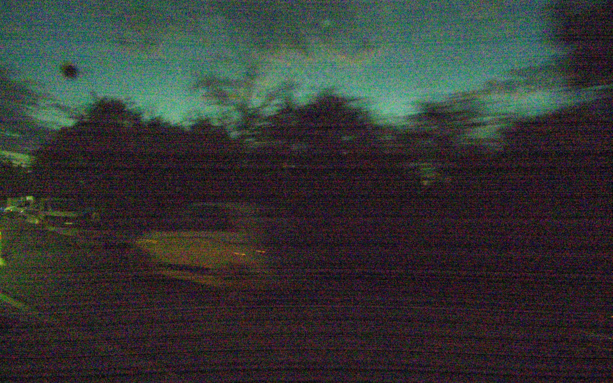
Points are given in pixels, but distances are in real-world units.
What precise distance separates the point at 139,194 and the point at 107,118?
163 inches

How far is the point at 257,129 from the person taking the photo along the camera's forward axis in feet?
30.6

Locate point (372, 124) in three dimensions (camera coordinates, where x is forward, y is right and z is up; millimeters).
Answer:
(8792, 1845, 1955)

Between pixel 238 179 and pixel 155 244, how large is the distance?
468 cm

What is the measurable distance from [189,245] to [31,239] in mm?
12385

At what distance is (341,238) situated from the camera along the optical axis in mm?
10208

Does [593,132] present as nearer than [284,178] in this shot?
Yes

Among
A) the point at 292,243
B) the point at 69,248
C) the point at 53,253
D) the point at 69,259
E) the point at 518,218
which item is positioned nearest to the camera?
the point at 292,243

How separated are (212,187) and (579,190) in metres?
10.7

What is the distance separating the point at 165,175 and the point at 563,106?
548 inches

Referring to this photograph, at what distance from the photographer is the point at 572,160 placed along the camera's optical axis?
20.7 ft

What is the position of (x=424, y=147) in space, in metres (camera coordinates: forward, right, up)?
(8.66, 3.26, 1.32)

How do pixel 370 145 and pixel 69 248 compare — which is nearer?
pixel 370 145

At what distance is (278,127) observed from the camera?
8.05m

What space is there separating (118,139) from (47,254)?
23.2 ft

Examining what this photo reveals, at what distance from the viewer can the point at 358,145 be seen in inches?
361

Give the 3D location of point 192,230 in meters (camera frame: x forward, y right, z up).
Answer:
(5.75, -2.10, -0.58)

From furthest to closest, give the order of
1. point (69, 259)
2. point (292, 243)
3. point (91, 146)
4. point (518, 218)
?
1. point (91, 146)
2. point (69, 259)
3. point (518, 218)
4. point (292, 243)

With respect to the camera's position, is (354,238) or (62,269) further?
(354,238)

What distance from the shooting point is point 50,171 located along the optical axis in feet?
62.2

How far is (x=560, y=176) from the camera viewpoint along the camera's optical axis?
5344 mm

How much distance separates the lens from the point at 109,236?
32.7ft

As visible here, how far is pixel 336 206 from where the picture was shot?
9465 millimetres
